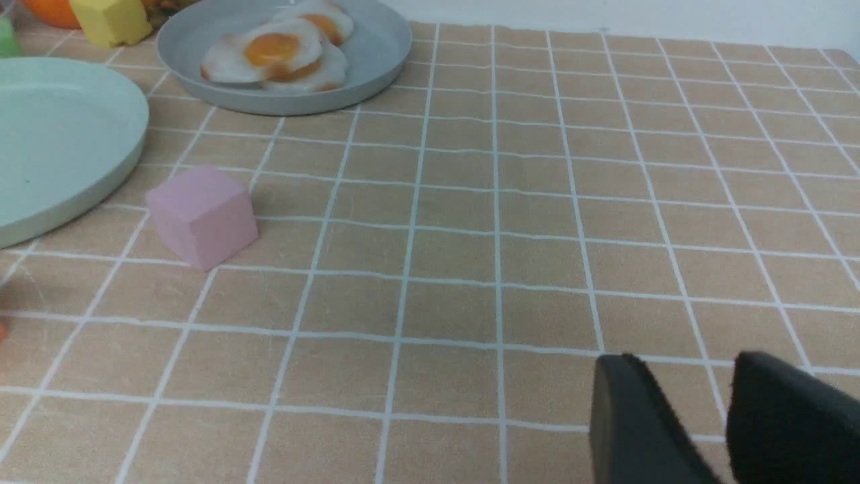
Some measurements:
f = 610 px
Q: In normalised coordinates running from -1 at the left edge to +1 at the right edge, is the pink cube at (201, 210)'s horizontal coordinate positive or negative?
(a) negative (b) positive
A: a
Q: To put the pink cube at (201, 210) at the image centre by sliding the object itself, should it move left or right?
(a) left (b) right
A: b
